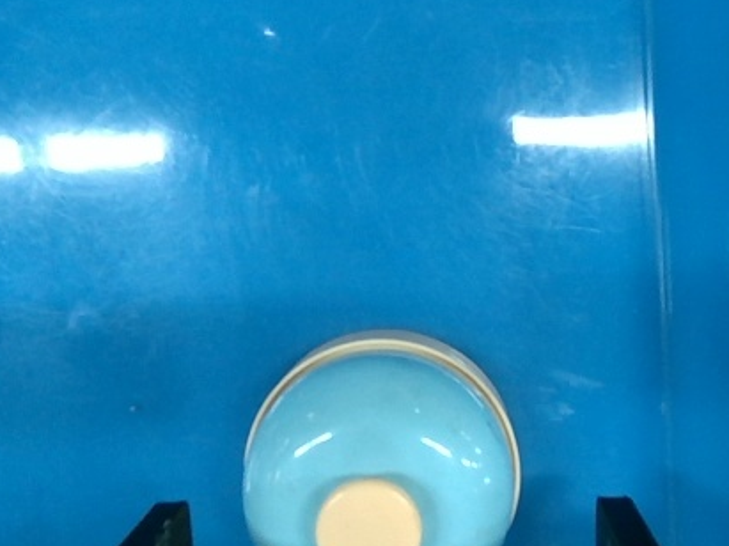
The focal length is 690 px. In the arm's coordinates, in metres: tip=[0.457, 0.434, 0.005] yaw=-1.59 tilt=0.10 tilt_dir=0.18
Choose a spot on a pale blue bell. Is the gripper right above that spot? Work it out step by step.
Pale blue bell: pixel (382, 481)
Where the gripper would land: (393, 511)
Gap right in the image ≈ 0.001 m
Gap up in the image ≈ 0.019 m
Image right, in the arm's axes = (cos(yaw), sin(yaw)) = (cos(-1.59), sin(-1.59)) = (-0.019, -1.000)
Image up, in the arm's axes = (-sin(yaw), cos(yaw)) = (1.000, -0.019)
Move = gap right · image right + gap up · image up = 0.001 · (-0.019, -1.000) + 0.019 · (1.000, -0.019) = (0.019, -0.001) m
Target = tip + move = (0.457, 0.434) + (0.019, -0.001) = (0.476, 0.433) m
Distance to move = √(0.019² + (-0.001)²) = 0.019 m
Lined up (within 0.02 m)? 0.019 < 0.02, so yes
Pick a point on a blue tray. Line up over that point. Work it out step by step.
Blue tray: pixel (399, 100)
Where the gripper would land: (393, 511)
Gap right in the image ≈ 0.002 m
Gap up in the image ≈ 0.099 m
Image right, in the arm's axes = (cos(yaw), sin(yaw)) = (cos(-1.59), sin(-1.59)) = (-0.019, -1.000)
Image up, in the arm's axes = (-sin(yaw), cos(yaw)) = (1.000, -0.019)
Move = gap right · image right + gap up · image up = 0.002 · (-0.019, -1.000) + 0.099 · (1.000, -0.019) = (0.099, -0.004) m
Target = tip + move = (0.457, 0.434) + (0.099, -0.004) = (0.556, 0.430) m
Distance to move = √(0.099² + (-0.004)²) = 0.099 m
Lined up before moving (within 0.02 m)? 0.099 ≥ 0.02, so no
